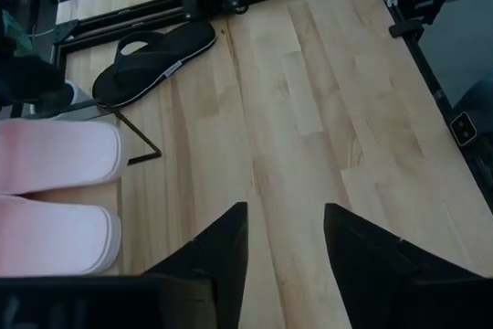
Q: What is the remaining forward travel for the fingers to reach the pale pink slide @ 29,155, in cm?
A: About 25.5 cm, forward only.
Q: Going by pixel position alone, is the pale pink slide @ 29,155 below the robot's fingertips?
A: No.
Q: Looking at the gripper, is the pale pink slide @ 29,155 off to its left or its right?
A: Going by the photo, left.
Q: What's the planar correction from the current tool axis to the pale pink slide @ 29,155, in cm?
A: The gripper should go 30.2 cm left and 5.7 cm down.
